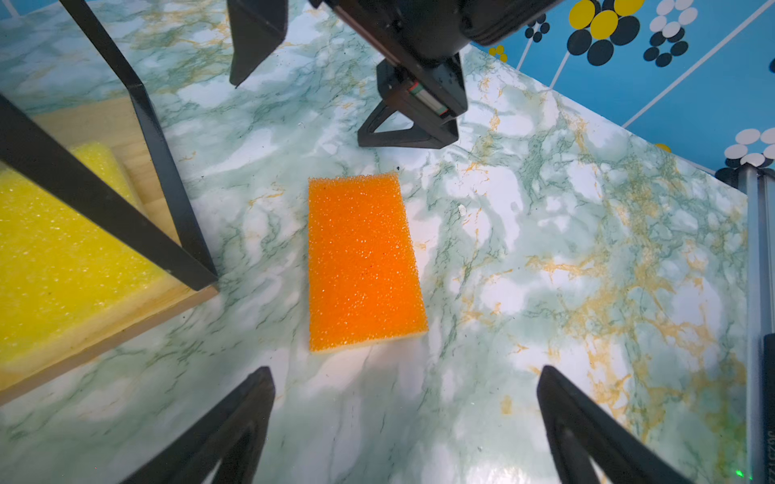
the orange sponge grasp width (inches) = 2.7
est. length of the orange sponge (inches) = 4.4
